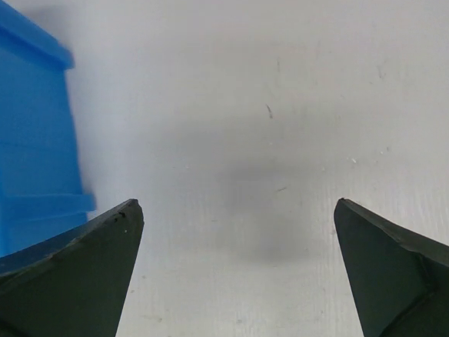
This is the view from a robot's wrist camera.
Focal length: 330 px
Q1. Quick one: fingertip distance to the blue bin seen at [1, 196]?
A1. 15.1 cm

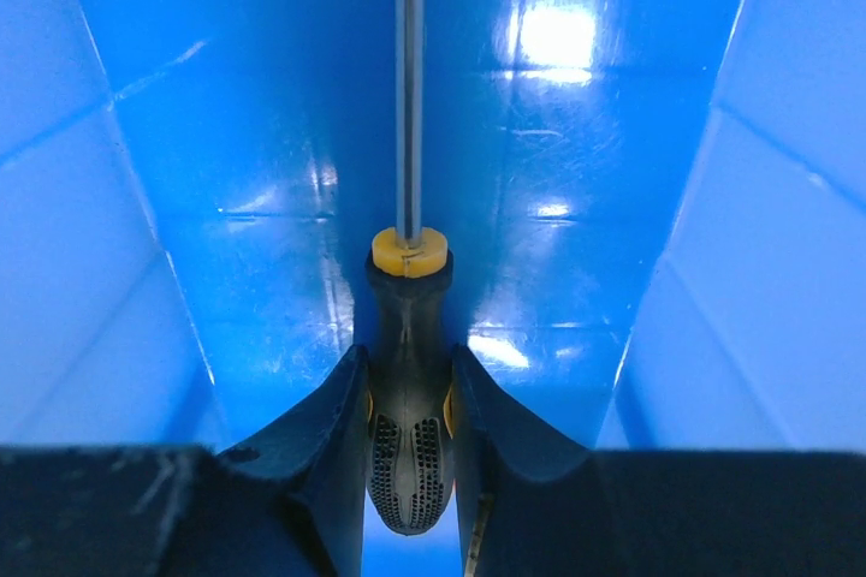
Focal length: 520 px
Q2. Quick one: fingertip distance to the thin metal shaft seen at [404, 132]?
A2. 6.6 cm

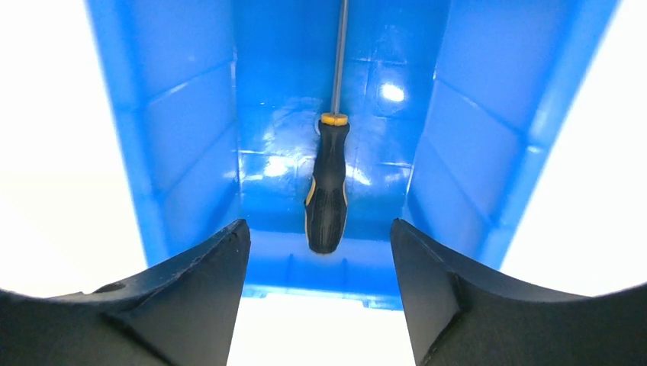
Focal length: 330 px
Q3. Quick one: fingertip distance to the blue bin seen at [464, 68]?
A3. 10.8 cm

